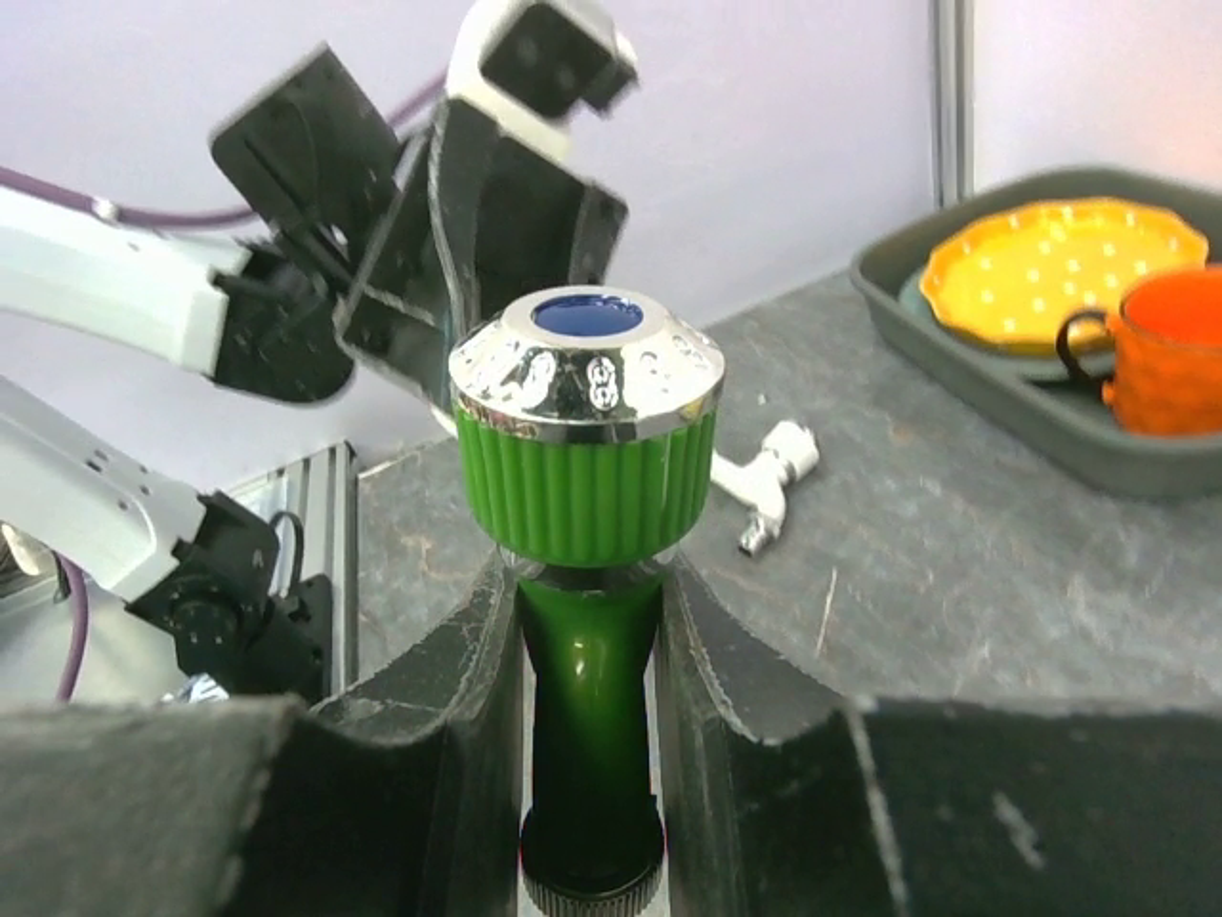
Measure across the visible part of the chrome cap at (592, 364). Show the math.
Physical span ≈ 3.7 cm
Edges: (449, 364), (722, 364)
Apparent span = 722 − 449 = 273 px
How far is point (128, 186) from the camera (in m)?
0.62
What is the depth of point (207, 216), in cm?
53.9
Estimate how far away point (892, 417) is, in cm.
57.6
